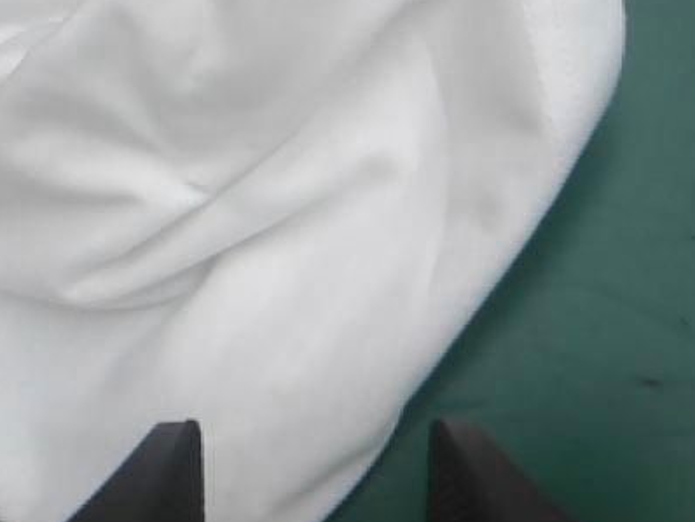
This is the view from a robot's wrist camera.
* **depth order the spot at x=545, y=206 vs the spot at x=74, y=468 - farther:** The spot at x=74, y=468.
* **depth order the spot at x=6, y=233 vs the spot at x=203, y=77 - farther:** The spot at x=6, y=233.
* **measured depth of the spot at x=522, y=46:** 191 mm.
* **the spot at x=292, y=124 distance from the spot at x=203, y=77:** 25 mm.
